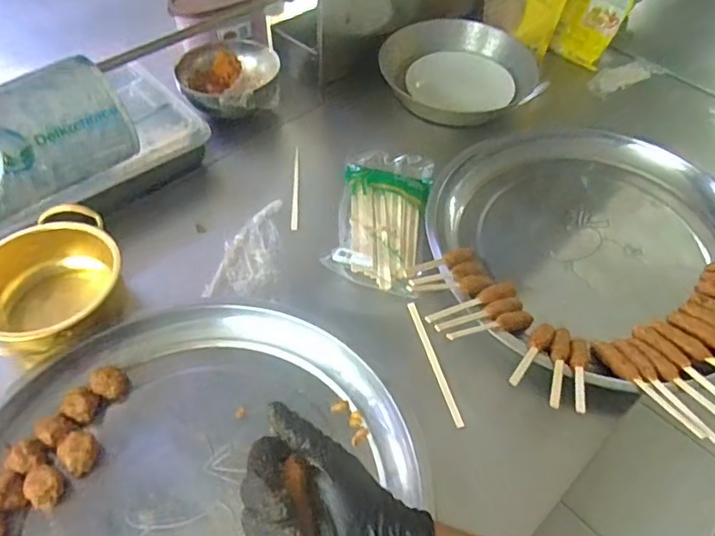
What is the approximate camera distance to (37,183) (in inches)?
16.56

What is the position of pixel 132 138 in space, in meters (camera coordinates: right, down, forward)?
(-0.180, -0.104, 0.456)

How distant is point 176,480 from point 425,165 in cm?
57.8

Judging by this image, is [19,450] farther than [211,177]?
No

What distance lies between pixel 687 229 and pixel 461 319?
0.420m

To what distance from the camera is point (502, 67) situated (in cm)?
104.5

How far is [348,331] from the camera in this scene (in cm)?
77.1

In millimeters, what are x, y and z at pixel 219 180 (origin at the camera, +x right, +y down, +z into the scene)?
(-216, -138, 885)

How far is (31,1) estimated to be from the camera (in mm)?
1188

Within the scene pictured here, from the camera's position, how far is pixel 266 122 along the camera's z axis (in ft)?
3.311

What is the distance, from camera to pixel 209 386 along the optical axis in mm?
675

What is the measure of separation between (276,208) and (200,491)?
16.43 inches

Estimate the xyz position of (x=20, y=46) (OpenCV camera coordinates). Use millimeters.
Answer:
(-712, -469, 1209)

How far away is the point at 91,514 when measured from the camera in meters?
0.588

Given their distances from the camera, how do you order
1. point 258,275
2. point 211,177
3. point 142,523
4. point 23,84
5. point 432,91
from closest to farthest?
point 23,84, point 142,523, point 258,275, point 211,177, point 432,91

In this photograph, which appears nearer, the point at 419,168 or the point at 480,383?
the point at 480,383

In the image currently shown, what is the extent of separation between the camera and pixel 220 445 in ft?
2.069

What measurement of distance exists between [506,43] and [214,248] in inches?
26.56

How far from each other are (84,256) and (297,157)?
1.165 feet

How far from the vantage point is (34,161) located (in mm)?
413

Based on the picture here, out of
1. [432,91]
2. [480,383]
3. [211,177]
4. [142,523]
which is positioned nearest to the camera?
[142,523]

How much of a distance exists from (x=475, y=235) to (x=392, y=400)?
31.6cm
